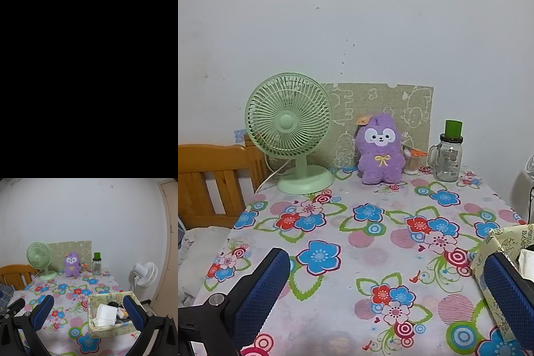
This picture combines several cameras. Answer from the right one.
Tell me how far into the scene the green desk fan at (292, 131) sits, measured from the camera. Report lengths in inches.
20 in

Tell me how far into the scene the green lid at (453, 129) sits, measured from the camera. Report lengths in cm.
66 cm

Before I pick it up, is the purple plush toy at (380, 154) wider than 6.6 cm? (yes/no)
yes

